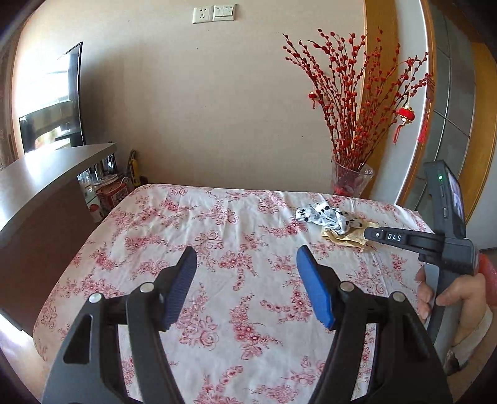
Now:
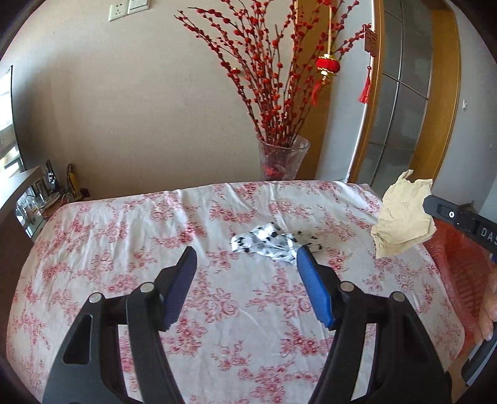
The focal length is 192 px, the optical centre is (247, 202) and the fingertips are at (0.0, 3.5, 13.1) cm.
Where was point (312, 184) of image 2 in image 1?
[379, 205]
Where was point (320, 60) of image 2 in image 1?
[403, 110]
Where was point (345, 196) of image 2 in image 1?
[402, 218]
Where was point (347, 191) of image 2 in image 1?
[403, 214]
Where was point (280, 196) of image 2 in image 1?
[357, 210]
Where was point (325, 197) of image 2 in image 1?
[388, 216]
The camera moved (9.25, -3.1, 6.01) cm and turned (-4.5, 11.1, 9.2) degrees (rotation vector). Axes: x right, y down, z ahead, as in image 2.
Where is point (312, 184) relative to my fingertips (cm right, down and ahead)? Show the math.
Same point in image 1: (379, 205)
Lens distortion: too large to triangulate
Depth by eye ≈ 31.7 cm
Right of the camera ≈ 11.4 cm
Down from the camera ≈ -3.2 cm
Offset = (right, down, depth) - fingertips = (11.4, -3.2, 31.7) - (0.0, 3.5, 13.1) = (11.4, -6.7, 18.6) cm
Is that point where the fingertips would close? no
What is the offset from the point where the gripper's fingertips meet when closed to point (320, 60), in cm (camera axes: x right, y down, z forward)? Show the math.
Same point in image 1: (403, 110)
Lens distortion: too large to triangulate
Depth by eye ≈ 16.6 cm
Right of the camera ≈ 8.7 cm
Down from the camera ≈ -16.8 cm
Offset = (right, down, depth) - fingertips = (8.7, -16.8, 16.6) - (0.0, 3.5, 13.1) = (8.7, -20.3, 3.5) cm
Is that point where the fingertips would close? no
